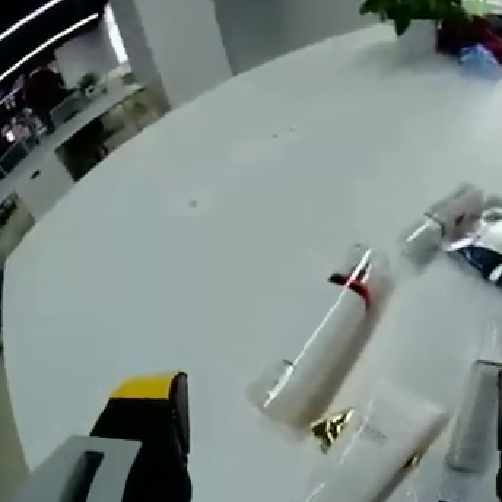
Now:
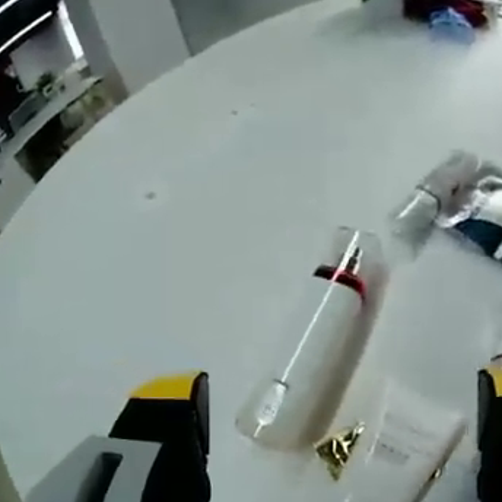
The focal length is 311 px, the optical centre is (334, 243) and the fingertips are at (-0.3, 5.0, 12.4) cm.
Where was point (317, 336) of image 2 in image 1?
[326, 330]
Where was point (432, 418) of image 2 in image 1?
[414, 408]
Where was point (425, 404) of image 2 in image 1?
[409, 397]
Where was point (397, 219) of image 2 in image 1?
[406, 241]
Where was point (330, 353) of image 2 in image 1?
[334, 347]
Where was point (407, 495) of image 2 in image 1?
[384, 475]
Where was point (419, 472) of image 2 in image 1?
[396, 455]
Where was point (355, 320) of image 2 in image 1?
[359, 323]
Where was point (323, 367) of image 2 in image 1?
[326, 358]
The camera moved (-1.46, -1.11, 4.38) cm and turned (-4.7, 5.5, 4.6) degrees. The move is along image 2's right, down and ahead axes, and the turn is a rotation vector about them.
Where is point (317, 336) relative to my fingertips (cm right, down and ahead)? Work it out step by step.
In image 1: (326, 330)
Lens distortion: small
Without the rotation = (326, 330) rotated by (4.7, -5.5, -4.6) degrees = (302, 305)
Shift in y = 305 − 336 = -31 px
Pixels from centre = 305 − 243 = 62 px
Depth = (focal length × move down − pixels from centre × move ahead) ÷ shift = (311 × (-1.11) − 62 × 4.38) ÷ (-31) = (-345.21 − 271.56) ÷ (-31) = -616.77 ÷ (-31) = 19.9 cm
Right of the camera = (x − centre x) × depth ÷ focal length = (317 − 334) × 19.9 ÷ 311 = -1.1 cm
Down from the camera = (y − centre y) × depth ÷ focal length = (336 − 243) × 19.9 ÷ 311 = 6.0 cm
From the fingertips = (right, down, depth) − fingertips = (-1.1, 6.0, 19.9) − (-0.3, 5.0, 12.4) = (-0.8, 1.0, 7.5) cm
Between the fingers? no
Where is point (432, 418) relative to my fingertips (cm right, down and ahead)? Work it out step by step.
In image 1: (414, 408)
Lens distortion: too large to triangulate
Depth ≈ 16.4 cm
Right of the camera ≈ 6.1 cm
Down from the camera ≈ 10.9 cm
From the fingertips = (right, down, depth) − fingertips = (6.1, 10.9, 16.4) − (-0.3, 5.0, 12.4) = (6.4, 5.9, 4.0) cm
Between the fingers? no
